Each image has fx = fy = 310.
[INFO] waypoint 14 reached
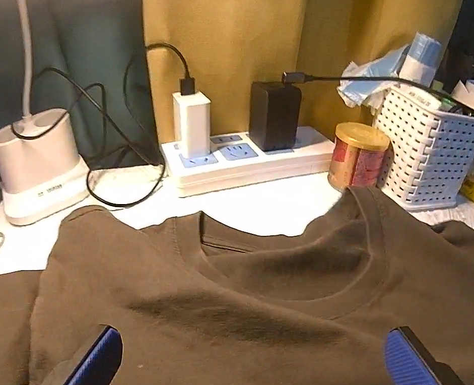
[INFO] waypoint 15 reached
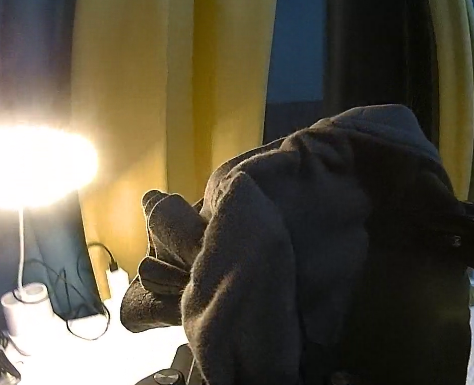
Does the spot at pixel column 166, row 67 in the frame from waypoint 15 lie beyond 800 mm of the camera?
Nope.
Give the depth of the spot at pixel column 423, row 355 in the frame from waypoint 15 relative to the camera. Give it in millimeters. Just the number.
102
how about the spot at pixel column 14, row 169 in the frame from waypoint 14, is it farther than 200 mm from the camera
Yep.
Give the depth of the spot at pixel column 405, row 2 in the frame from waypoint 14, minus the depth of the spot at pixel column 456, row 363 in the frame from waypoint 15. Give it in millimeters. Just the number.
145
